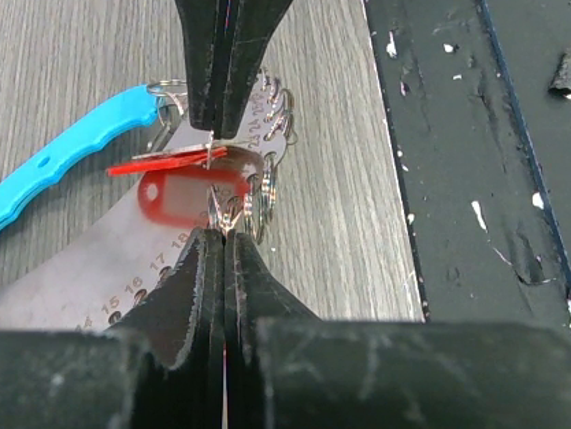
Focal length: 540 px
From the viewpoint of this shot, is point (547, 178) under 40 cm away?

Yes.

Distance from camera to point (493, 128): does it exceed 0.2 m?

Yes.

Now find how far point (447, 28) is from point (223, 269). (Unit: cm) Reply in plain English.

A string stretched from point (223, 269) to point (447, 28) would measure 21.8 cm.

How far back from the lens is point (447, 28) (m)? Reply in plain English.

Looking through the camera, point (447, 28) is about 0.277 m away.

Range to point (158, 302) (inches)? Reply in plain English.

The distance from the camera to point (158, 302) is 3.7 in.

